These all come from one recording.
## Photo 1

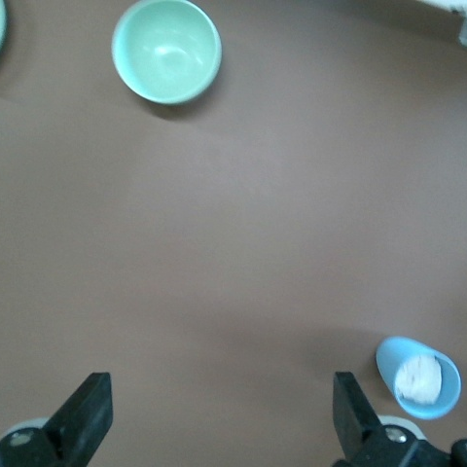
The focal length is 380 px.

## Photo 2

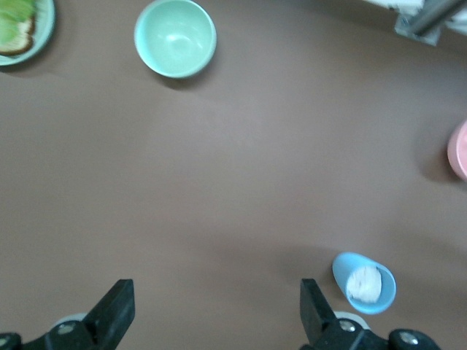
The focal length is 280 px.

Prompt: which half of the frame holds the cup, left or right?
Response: right

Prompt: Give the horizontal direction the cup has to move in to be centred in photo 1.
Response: left

